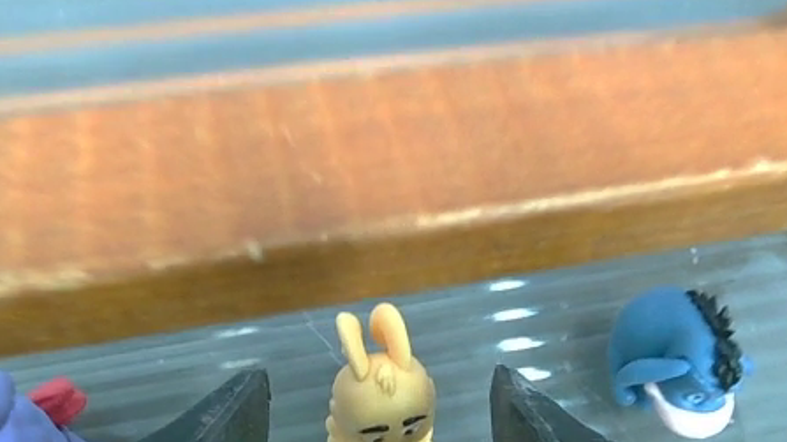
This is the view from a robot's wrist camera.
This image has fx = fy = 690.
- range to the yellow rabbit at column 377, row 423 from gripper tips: 0.8 cm.
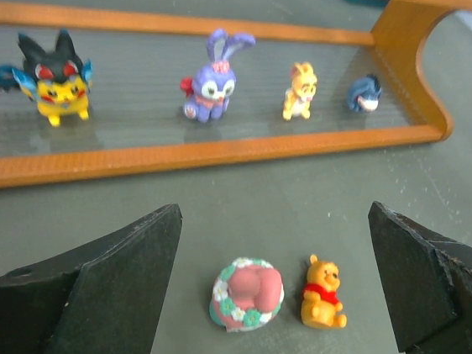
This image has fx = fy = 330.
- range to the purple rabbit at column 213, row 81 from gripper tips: 15.1 cm.
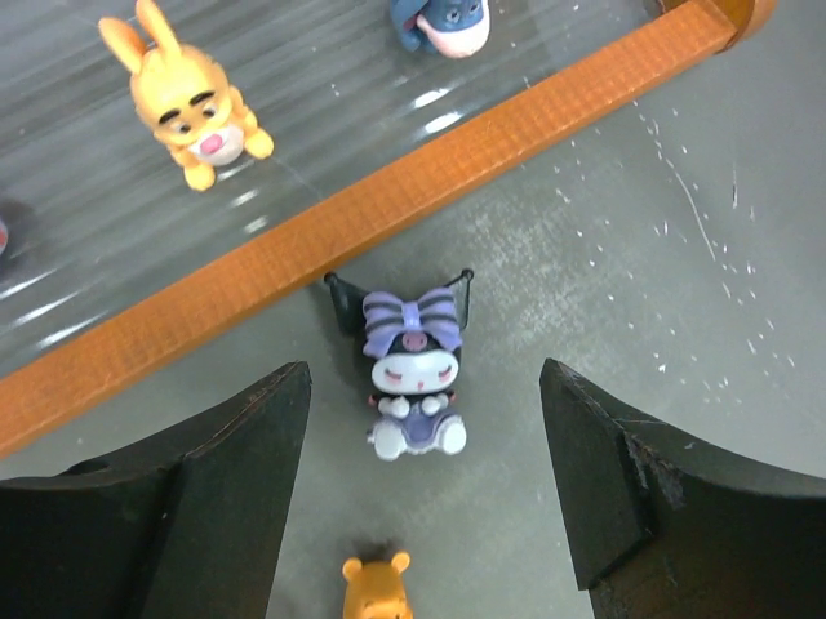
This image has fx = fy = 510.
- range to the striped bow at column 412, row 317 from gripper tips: 1.9 cm.
